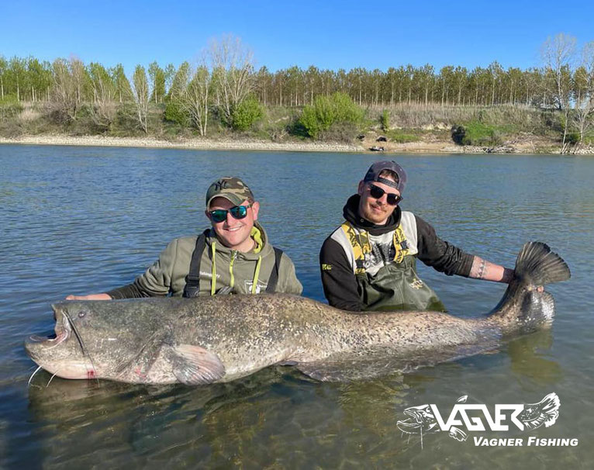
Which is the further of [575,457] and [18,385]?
[18,385]

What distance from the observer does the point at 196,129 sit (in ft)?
243

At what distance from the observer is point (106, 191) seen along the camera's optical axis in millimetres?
19672

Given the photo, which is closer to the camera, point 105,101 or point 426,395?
point 426,395

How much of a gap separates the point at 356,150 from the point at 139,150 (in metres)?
29.8

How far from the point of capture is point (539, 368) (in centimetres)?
481

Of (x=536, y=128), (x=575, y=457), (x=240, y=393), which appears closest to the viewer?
(x=575, y=457)

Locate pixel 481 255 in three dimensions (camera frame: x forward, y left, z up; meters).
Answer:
(10.05, -3.99, -0.45)

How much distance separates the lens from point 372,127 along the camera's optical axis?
257 feet

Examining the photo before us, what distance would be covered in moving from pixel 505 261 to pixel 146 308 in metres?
7.71

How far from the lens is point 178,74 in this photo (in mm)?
78000

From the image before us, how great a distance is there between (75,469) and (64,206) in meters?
13.7

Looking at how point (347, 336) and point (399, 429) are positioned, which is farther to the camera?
point (347, 336)

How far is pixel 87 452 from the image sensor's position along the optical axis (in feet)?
11.3

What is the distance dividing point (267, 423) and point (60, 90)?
86.4 metres

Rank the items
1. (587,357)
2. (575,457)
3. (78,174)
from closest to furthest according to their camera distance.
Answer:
(575,457) → (587,357) → (78,174)

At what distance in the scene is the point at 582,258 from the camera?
9.51 meters

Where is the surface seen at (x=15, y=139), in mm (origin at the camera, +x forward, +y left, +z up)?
(67000, 40582, 13826)

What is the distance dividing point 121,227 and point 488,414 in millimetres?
10559

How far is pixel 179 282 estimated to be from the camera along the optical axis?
4.68 meters

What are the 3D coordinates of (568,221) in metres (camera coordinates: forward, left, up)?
(13.95, -8.14, 0.41)

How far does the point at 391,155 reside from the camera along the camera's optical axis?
5825cm

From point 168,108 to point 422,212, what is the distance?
2698 inches
